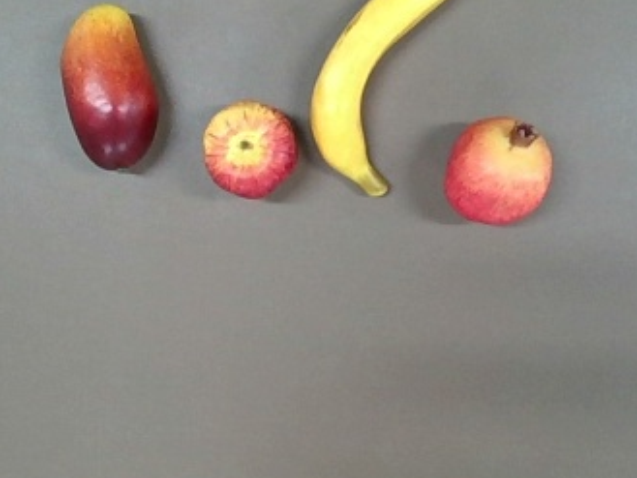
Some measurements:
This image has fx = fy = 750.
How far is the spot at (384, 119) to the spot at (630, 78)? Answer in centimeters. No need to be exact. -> 19 cm
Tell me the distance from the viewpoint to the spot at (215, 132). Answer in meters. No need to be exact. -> 0.54 m
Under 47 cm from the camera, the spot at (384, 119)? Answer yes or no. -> No
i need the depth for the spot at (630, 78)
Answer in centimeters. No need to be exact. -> 59 cm
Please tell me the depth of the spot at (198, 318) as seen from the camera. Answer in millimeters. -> 622 mm
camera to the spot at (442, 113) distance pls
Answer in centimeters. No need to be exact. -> 60 cm
